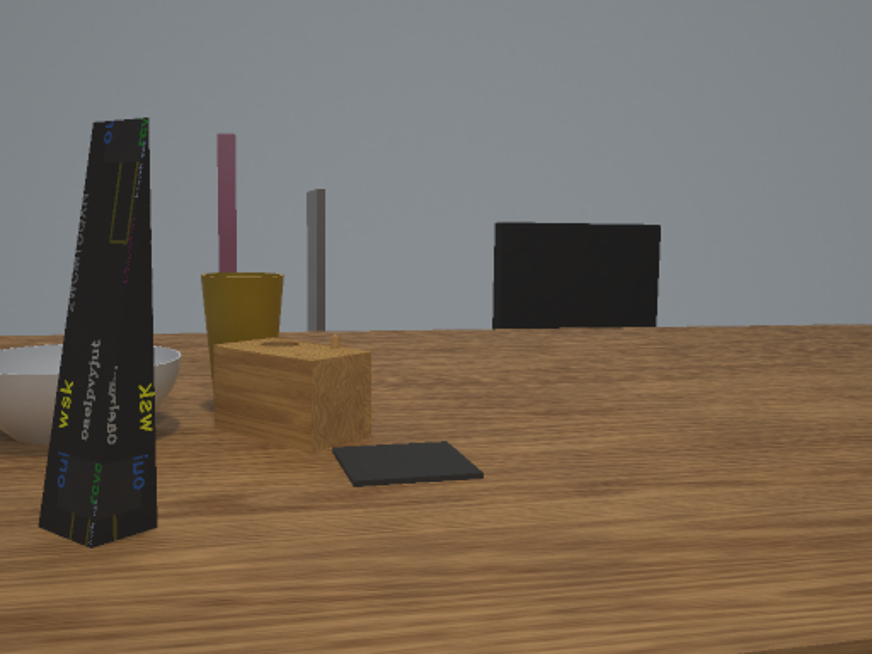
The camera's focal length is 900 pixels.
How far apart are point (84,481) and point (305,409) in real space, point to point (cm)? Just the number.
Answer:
19.2
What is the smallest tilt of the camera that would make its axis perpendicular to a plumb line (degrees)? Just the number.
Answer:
7
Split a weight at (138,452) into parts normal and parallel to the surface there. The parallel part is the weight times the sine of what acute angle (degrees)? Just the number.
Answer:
90
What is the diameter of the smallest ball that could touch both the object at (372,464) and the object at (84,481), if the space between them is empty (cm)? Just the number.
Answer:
12.0
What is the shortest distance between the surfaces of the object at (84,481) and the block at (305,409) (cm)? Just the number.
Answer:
15.6
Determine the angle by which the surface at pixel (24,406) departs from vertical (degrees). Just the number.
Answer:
25
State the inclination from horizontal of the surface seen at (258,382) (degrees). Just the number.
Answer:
90
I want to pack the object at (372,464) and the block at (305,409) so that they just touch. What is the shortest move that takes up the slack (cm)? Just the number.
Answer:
1.0
